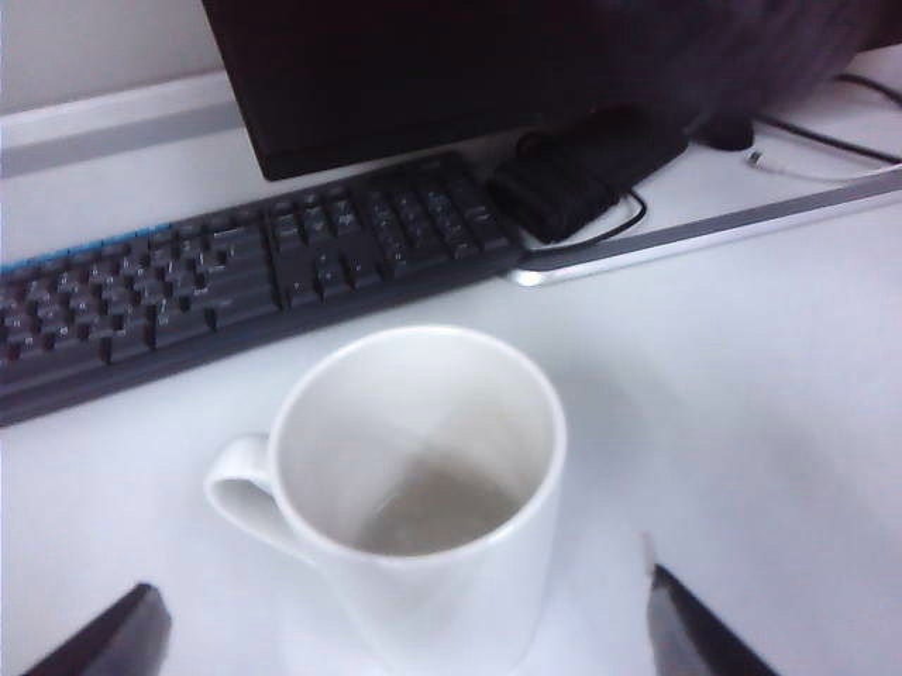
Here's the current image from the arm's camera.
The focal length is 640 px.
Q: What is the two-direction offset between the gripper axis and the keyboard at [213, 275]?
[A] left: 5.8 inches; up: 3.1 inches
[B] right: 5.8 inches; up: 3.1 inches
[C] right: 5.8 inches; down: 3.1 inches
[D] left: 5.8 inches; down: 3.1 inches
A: D
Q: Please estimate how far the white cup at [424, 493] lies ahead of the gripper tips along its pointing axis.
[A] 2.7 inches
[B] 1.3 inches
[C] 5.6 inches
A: C
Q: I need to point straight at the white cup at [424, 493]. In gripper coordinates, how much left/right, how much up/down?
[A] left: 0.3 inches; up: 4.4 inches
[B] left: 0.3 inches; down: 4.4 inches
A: B
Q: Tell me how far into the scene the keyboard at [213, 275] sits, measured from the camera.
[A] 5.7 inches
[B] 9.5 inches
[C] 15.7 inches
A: C
